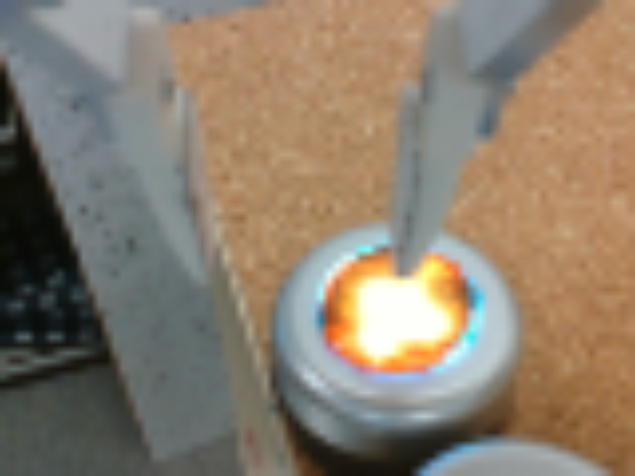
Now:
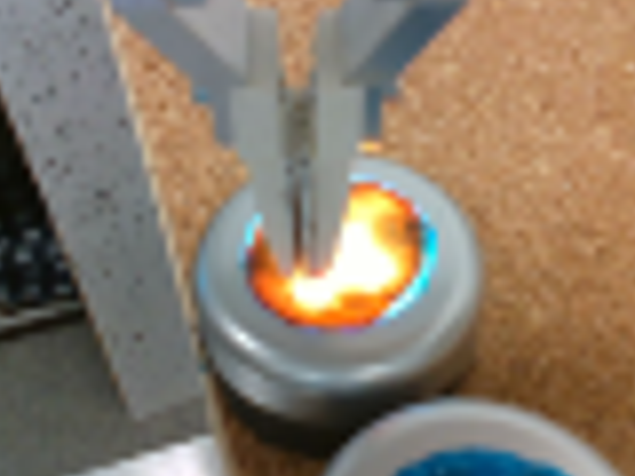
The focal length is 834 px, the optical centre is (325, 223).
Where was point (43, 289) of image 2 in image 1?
[67, 332]
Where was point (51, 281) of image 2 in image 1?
[75, 324]
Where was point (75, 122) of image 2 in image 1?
[107, 173]
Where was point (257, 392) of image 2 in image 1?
[329, 431]
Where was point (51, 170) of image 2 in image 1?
[83, 218]
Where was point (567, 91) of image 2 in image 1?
[587, 163]
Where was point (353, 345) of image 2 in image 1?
[414, 391]
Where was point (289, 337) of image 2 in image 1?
[359, 384]
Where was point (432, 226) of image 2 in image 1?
[478, 286]
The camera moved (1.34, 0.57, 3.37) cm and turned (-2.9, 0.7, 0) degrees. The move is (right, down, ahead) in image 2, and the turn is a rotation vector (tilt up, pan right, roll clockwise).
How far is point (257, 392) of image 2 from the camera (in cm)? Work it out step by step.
Same point in image 1: (329, 431)
Lens distortion: small
Without the rotation = (329, 431) rotated by (2.9, -0.7, 0) degrees = (319, 387)
Parallax in x = 319 - 257 = 62 px
Pixels from centre = 319 - 325 = -6 px
Depth = (focal length × move right - pixels from centre × move ahead) / parallax = (834 × 1.34 - (-6) × 3.37) / 62 = (1117.56 - (-20.22)) / 62 = 1137.78 / 62 = 18.4 cm
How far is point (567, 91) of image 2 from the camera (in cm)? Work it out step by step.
Same point in image 1: (587, 163)
Lens distortion: small
Without the rotation = (587, 163) rotated by (2.9, -0.7, 0) degrees = (577, 121)
Parallax in y = 121 - 91 = 30 px
Pixels from centre = 121 - 223 = -102 px
Depth = (focal length × move down - pixels from centre × move ahead) / parallax = (834 × 0.57 - (-102) × 3.37) / 30 = (475.38 - (-343.74)) / 30 = 819.12 / 30 = 27.3 cm
